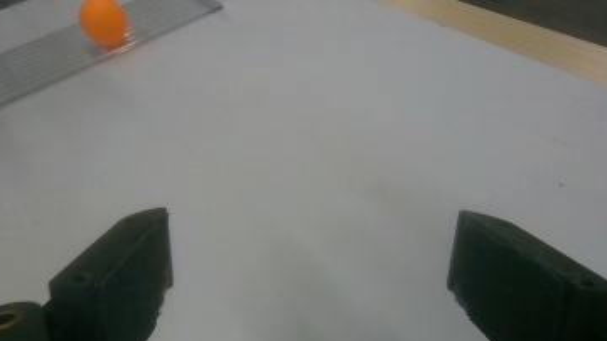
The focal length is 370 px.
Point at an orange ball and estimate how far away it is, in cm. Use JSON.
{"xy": [103, 21], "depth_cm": 32.5}
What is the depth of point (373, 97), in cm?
27.8
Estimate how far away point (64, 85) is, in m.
0.32
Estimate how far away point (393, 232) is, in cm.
20.5
